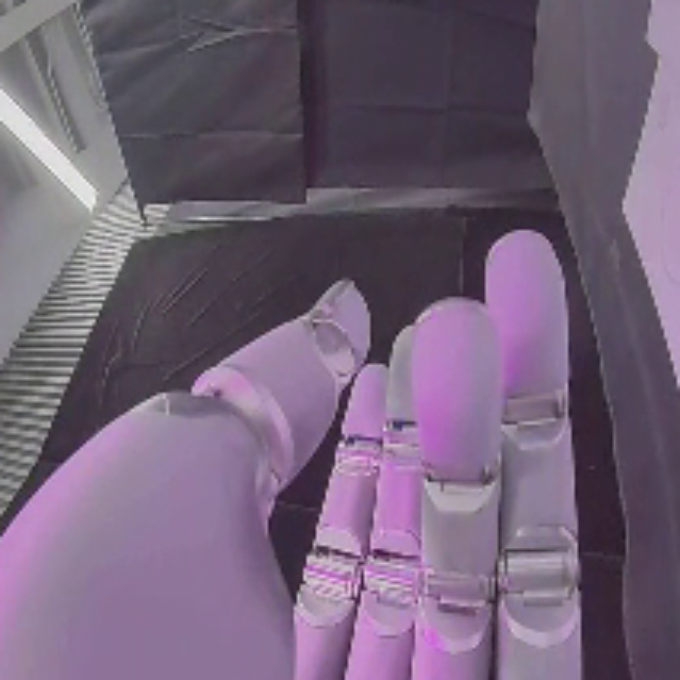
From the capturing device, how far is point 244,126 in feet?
3.965

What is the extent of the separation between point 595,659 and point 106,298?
1.452m

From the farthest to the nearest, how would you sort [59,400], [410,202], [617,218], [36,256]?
[36,256] > [410,202] > [59,400] > [617,218]

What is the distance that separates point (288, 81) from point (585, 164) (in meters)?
0.893

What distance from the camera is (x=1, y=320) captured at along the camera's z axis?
4.248 feet

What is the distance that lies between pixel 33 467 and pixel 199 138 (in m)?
0.891

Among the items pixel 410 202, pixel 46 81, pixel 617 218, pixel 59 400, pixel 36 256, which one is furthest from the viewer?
pixel 46 81

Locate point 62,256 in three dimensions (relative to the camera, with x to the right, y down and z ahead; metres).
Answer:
(-1.084, -0.324, 1.516)

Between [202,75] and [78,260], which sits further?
[78,260]

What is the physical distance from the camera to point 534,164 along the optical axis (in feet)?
3.748

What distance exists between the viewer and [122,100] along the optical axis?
3.860 ft

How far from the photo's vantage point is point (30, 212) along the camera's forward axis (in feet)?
5.842

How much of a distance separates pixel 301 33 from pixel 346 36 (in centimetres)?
11.0

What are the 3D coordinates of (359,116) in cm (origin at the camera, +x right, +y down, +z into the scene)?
(6.4, -48.9, 116.6)

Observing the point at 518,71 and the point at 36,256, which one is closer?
the point at 518,71

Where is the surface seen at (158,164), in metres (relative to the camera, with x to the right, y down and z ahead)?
(-0.562, -0.482, 1.313)

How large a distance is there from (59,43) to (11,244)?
1110 millimetres

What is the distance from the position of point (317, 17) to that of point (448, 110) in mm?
371

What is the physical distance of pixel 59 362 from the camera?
110.9 centimetres

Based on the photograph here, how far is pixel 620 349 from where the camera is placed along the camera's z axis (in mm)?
309

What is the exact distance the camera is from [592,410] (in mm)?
825

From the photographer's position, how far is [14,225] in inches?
67.53

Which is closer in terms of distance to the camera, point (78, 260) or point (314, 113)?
point (314, 113)
